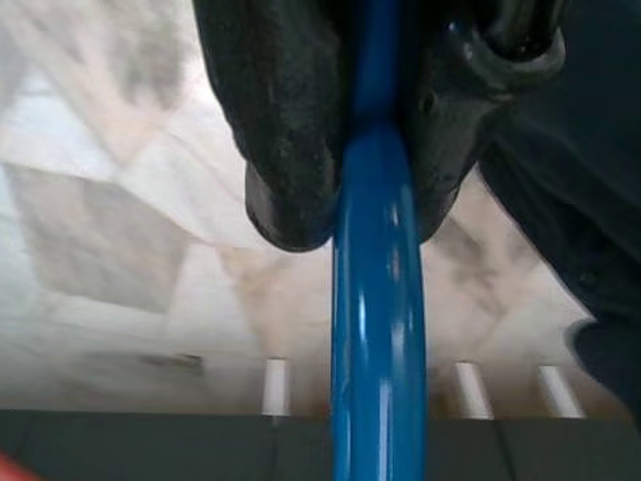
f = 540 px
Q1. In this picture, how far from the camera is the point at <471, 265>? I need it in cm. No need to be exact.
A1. approximately 99 cm

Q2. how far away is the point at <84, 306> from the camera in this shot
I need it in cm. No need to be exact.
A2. approximately 102 cm

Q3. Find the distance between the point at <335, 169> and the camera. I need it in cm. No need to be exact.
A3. approximately 7 cm

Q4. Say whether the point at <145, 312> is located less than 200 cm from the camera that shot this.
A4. yes

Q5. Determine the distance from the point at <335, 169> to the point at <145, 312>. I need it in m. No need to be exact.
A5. approximately 1.03 m

